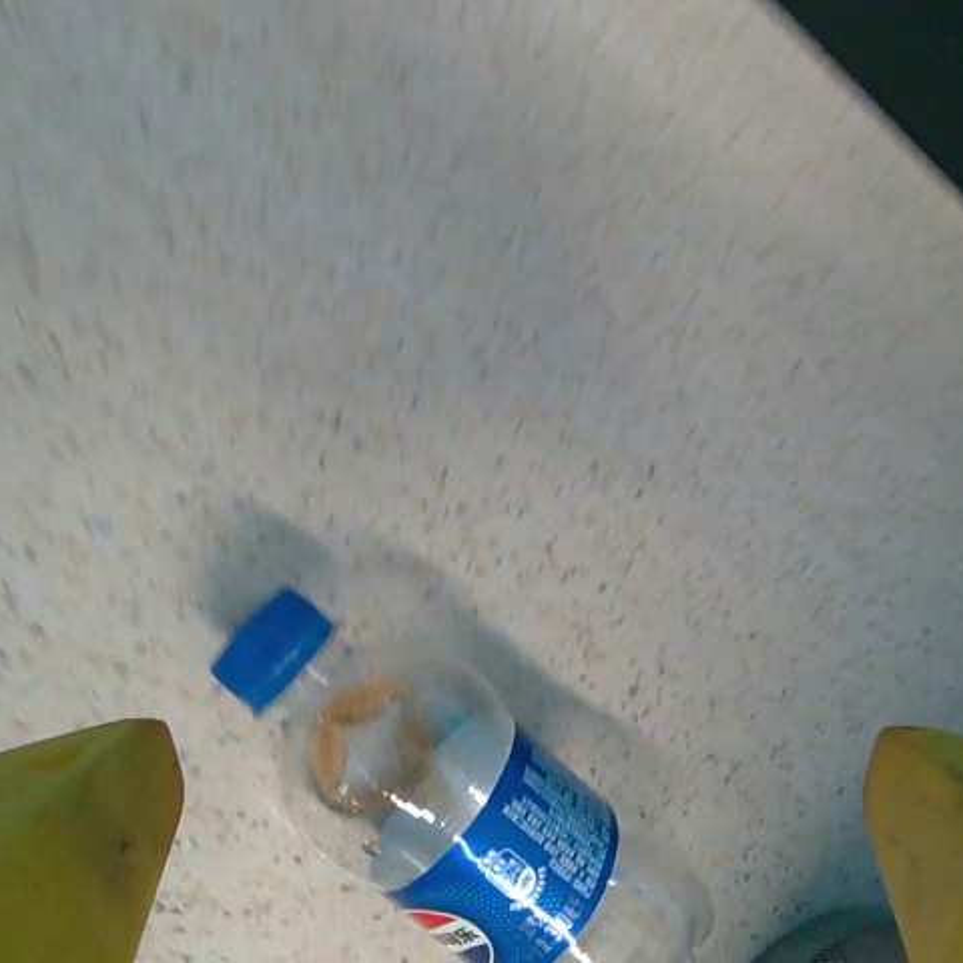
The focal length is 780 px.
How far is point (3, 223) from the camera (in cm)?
21.5
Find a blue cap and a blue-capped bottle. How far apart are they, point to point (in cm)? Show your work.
Blue cap: at (279, 640), depth: about 19.7 cm
Blue-capped bottle: at (414, 781), depth: about 19.8 cm
Gap in the image plane: about 4.9 cm
Depth gap = 19.8 - 19.7 = 0.1 cm
Distance = sqrt(gap in the image plane^2 + depth gap^2) = sqrt(4.9^2 + 0.1^2) = 4.9 cm
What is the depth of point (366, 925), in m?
0.226
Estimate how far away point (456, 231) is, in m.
0.284
